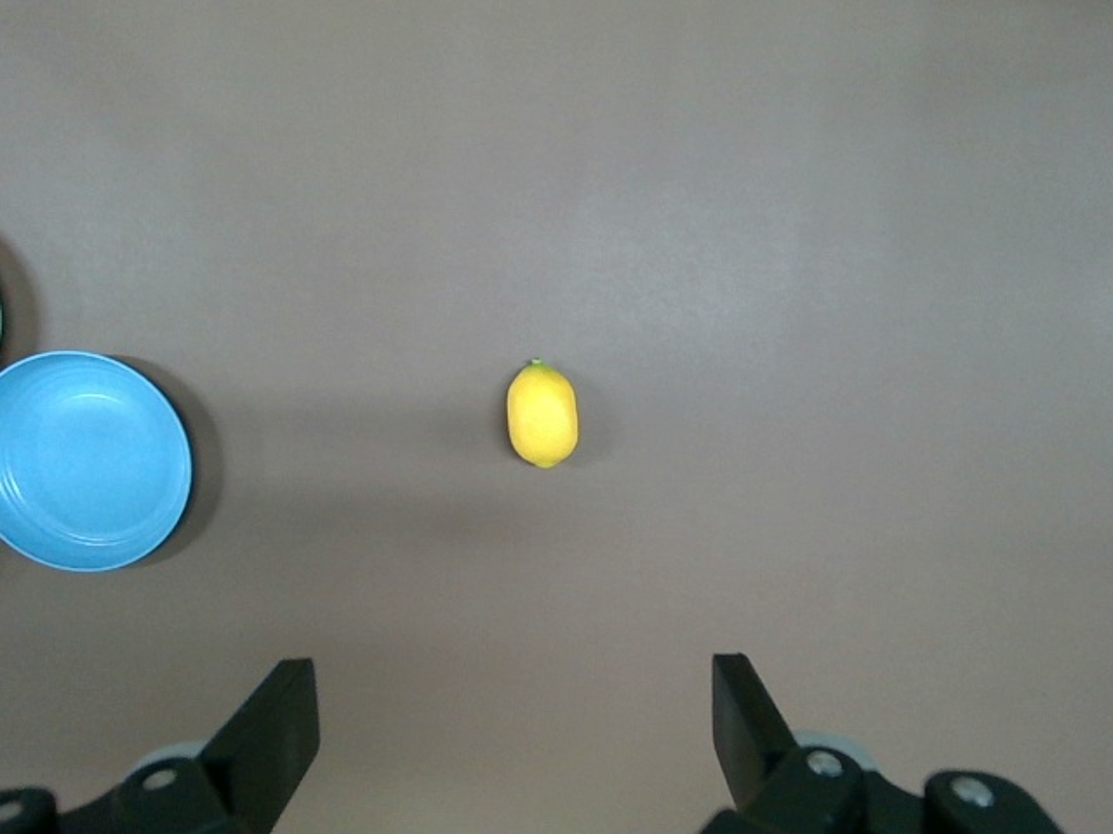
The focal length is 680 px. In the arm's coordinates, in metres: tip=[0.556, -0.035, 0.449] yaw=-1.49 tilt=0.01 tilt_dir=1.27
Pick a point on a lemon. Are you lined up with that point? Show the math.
Lemon: at (543, 421)
Spot straight below the gripper: (548, 440)
Offset right in the picture ~ -0.004 m
Offset up in the picture ~ 0.015 m
Picture right, in the arm's axes = (cos(yaw), sin(yaw)) = (cos(-1.49), sin(-1.49)) = (0.081, -0.997)
Picture up, in the arm's axes = (-sin(yaw), cos(yaw)) = (0.997, 0.081)
Move = offset right * picture right + offset up * picture up = -0.004 * (0.081, -0.997) + 0.015 * (0.997, 0.081) = (0.015, 0.005) m
New position = tip + move = (0.556, -0.035) + (0.015, 0.005) = (0.571, -0.030) m
Distance to move = sqrt(0.015**2 + 0.005**2) = 0.016 m
Lined up (within 0.02 m)? 0.016 < 0.02, so yes
